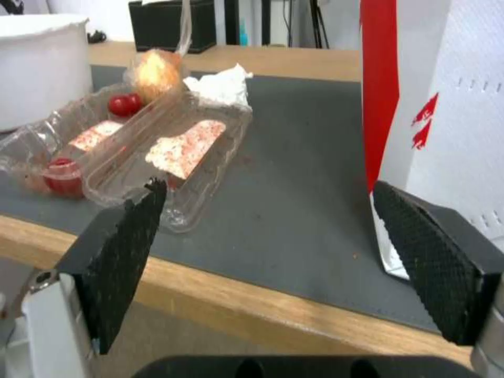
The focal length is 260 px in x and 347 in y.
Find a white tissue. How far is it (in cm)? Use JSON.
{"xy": [224, 87], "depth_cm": 38.8}
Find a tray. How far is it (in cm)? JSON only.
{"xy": [123, 175], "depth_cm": 25.9}
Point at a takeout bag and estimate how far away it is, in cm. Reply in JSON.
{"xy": [433, 54], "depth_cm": 12.7}
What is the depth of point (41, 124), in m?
0.274
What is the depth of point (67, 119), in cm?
29.7
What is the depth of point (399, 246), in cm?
10.6
